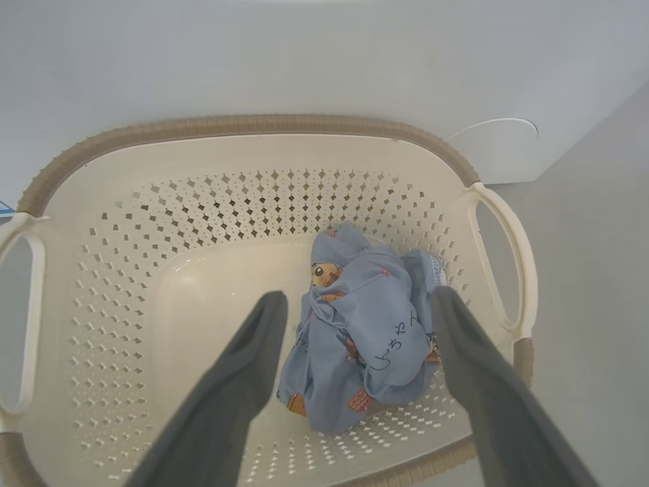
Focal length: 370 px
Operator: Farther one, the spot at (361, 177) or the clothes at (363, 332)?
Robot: The spot at (361, 177)
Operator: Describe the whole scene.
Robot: A cream plastic basket with tan trim and perforated sides holds a crumpled blue cloth with cartoon-like prints and dark lettering. Two dark gripper fingers reach in from the bottom of the view, on either side of the cloth. A plain white surface is behind the basket, with a grey area to the right.
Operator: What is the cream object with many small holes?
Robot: A plastic laundry basket
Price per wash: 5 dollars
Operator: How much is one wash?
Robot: 5 dollars
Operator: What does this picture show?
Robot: A robot gripper is positioned over a crumpled, printed piece of fabric in a plastic laundry basket.
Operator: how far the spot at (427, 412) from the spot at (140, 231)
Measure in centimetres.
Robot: 26.8 cm
